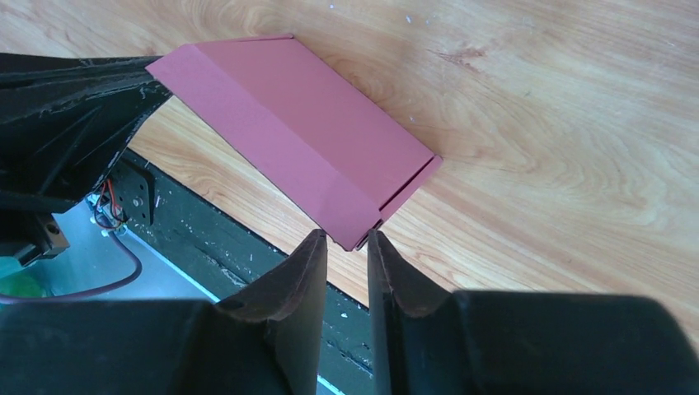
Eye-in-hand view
Q: I need the approach-axis distance from the fingertips to the pink paper box at 338,155.
(A) 3.6 centimeters (B) 10.0 centimeters (C) 7.1 centimeters (D) 5.1 centimeters
A: (A) 3.6 centimeters
Q: Looking at the image, how far left or right of the fingertips is the pink paper box at 338,155 in cm?
A: 0.2 centimeters to the right
